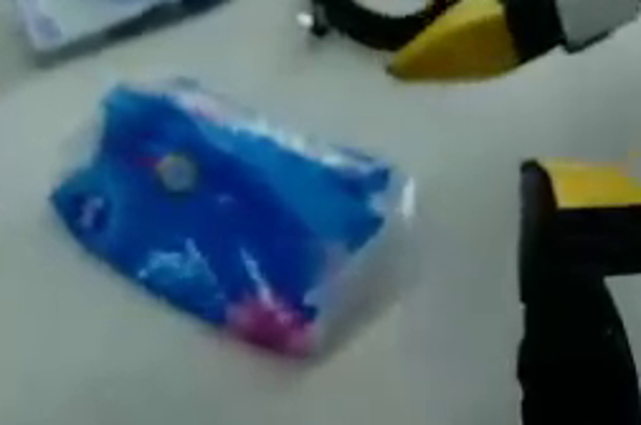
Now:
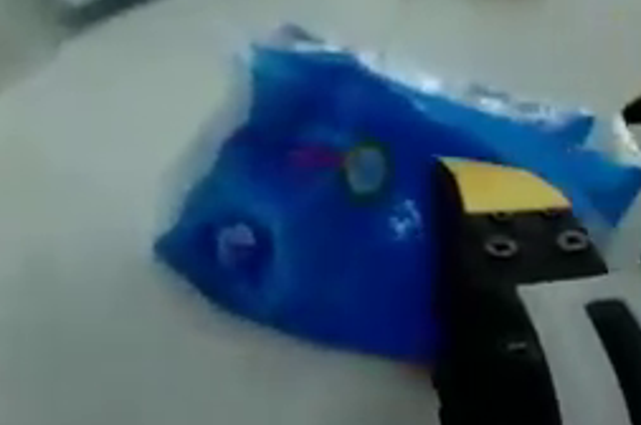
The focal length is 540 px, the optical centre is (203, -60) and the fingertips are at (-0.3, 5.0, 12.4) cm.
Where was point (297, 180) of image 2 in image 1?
[136, 176]
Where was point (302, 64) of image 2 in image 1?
[145, 101]
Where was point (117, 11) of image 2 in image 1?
[75, 56]
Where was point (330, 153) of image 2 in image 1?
[158, 161]
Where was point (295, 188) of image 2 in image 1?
[134, 180]
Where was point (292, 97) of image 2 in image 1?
[133, 122]
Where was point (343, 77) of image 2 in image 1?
[168, 113]
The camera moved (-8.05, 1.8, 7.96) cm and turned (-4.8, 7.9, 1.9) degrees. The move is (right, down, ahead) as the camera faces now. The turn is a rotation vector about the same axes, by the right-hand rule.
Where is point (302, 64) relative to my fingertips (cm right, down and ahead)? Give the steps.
Same point in image 1: (145, 101)
Lens distortion: small
Corrected for the turn = (145, 101) rotated by (4.8, -7.9, -1.9) degrees = (75, 59)
Disparity in x = 75 − 302 = -227 px
Pixels from centre = 75 − 203 = -128 px
Depth = (focal length × move right − pixels from centre × move ahead) ÷ disparity = (540 × (-8.05) − (-128) × 7.96) ÷ (-227) = (-4347 − (-1018.88)) ÷ (-227) = -3328.12 ÷ (-227) = 14.7 cm
Right of the camera ≈ 2.8 cm
Down from the camera ≈ 3.5 cm
From the fingertips = (right, down, depth) − fingertips = (2.8, 3.5, 14.7) − (-0.3, 5.0, 12.4) = (3.1, -1.5, 2.3) cm
Between the fingers? no
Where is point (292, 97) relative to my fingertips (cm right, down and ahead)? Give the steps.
Same point in image 1: (133, 122)
Lens distortion: small
Corrected for the turn = (133, 122) rotated by (4.8, -7.9, -1.9) degrees = (64, 80)
Disparity in x = 64 − 292 = -228 px
Pixels from centre = 64 − 203 = -139 px
Depth = (focal length × move right − pixels from centre × move ahead) ÷ disparity = (540 × (-8.05) − (-139) × 7.96) ÷ (-228) = (-4347 − (-1106.44)) ÷ (-228) = -3240.56 ÷ (-228) = 14.2 cm
Right of the camera ≈ 2.4 cm
Down from the camera ≈ 4.3 cm
From the fingertips = (right, down, depth) − fingertips = (2.4, 4.3, 14.2) − (-0.3, 5.0, 12.4) = (2.7, -0.7, 1.8) cm
Between the fingers? no
